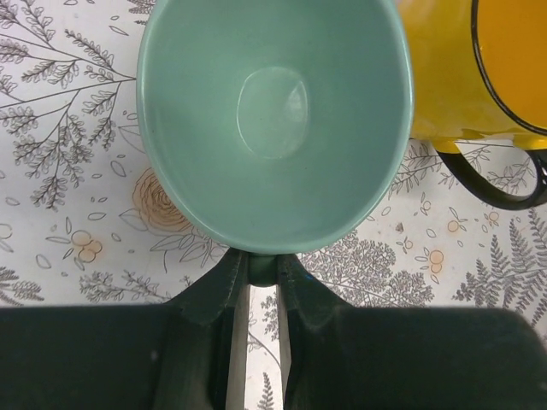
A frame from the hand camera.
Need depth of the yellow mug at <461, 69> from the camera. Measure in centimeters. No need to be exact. 13
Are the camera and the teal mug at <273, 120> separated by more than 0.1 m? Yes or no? Yes
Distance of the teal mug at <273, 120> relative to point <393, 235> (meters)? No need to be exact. 0.12
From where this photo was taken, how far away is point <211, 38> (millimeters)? 120
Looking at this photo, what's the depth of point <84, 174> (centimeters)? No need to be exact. 17
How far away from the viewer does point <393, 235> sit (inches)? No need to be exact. 9
